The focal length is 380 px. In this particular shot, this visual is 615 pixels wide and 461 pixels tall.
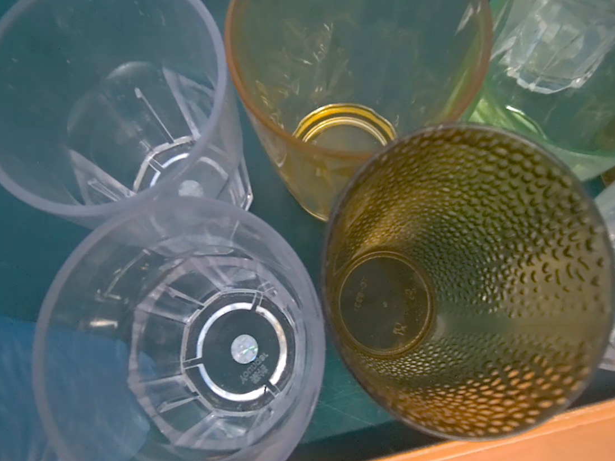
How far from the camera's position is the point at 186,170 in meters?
0.12

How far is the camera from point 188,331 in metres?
0.18

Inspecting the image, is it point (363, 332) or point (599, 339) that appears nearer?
point (599, 339)

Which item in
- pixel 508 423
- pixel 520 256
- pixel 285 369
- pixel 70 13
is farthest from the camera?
pixel 285 369

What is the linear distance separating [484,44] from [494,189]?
43 mm

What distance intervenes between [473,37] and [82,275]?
143 millimetres

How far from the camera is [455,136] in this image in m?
0.11

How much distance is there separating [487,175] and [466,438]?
71 mm

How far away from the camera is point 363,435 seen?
17.2 centimetres

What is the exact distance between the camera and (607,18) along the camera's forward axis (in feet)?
0.51

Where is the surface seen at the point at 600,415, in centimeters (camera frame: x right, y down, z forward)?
(13.7, 8.1, 16.6)

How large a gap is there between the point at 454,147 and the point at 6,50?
14.8 centimetres

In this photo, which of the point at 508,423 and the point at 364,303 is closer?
the point at 508,423

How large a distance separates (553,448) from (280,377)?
0.13 metres

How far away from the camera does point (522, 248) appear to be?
0.12 m

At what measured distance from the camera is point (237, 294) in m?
0.19

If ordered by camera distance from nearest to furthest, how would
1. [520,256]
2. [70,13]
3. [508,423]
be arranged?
[508,423]
[520,256]
[70,13]

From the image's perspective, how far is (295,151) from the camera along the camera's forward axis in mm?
125

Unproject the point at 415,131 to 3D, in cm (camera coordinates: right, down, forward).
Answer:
(2.9, -2.3, 10.3)

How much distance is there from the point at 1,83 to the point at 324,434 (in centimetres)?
18.1

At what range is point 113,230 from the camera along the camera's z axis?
117mm

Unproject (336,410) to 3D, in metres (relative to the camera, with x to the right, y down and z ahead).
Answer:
(0.014, 0.083, 0.176)

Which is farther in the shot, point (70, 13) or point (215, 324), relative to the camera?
point (215, 324)
